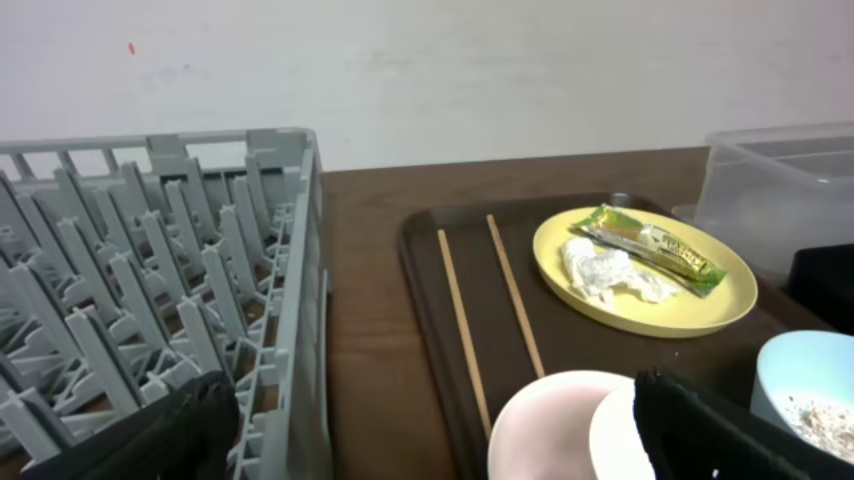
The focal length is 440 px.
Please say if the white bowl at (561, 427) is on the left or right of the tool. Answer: Right.
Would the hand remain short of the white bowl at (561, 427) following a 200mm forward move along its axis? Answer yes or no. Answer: No.
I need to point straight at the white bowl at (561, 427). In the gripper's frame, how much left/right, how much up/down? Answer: 72mm right; 122mm down.
